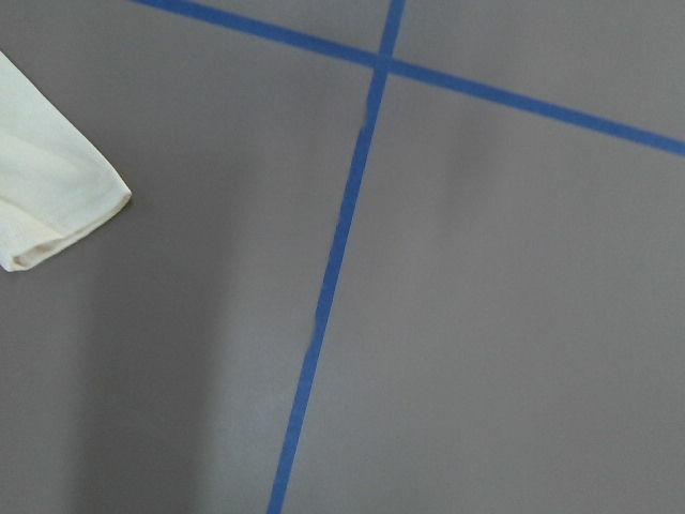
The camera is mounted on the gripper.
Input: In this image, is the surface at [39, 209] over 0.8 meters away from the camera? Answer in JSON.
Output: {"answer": false}
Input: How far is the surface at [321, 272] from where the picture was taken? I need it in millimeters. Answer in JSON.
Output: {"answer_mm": 344}
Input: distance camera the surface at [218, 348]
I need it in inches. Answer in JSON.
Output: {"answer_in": 13.5}
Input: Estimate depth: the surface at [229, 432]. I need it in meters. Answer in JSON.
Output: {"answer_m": 0.347}
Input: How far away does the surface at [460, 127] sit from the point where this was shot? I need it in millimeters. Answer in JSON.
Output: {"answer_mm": 344}
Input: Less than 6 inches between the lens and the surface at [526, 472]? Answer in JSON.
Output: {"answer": false}
